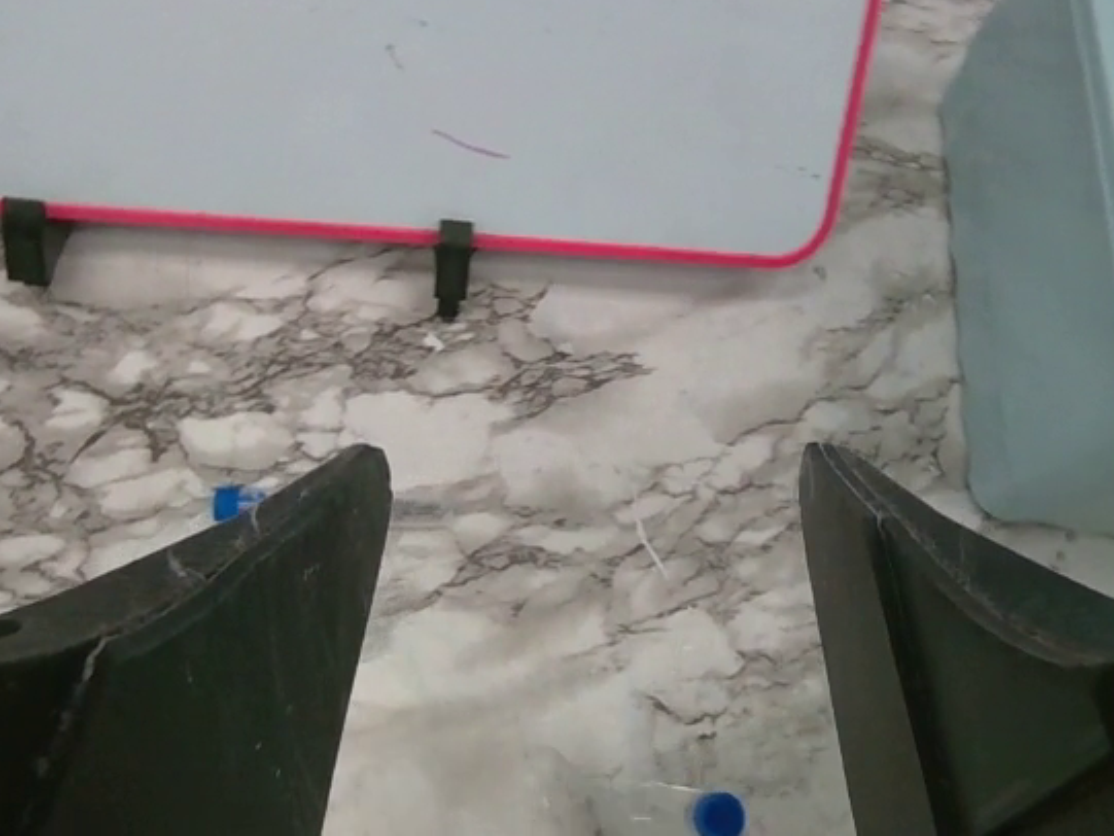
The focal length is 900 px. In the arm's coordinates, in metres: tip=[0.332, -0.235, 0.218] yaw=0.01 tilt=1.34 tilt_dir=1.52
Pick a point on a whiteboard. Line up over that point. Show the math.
Whiteboard: at (353, 42)
Where the gripper would land: (479, 641)
Error right in the picture ≈ -0.067 m
Error up in the picture ≈ 0.194 m
Picture right, in the arm's axes = (cos(yaw), sin(yaw)) = (cos(0.01), sin(0.01)) = (1.000, 0.010)
Picture up, in the arm's axes = (-sin(yaw), cos(yaw)) = (-0.010, 1.000)
Move = error right × picture right + error up × picture up = -0.067 × (1.000, 0.010) + 0.194 × (-0.010, 1.000) = (-0.069, 0.193) m
New position = tip + move = (0.332, -0.235) + (-0.069, 0.193) = (0.263, -0.042) m
Length of the move = √((-0.069)² + 0.193²) = 0.205 m
Lined up to begin with (within 0.02 m)? 0.205 ≥ 0.02, so no
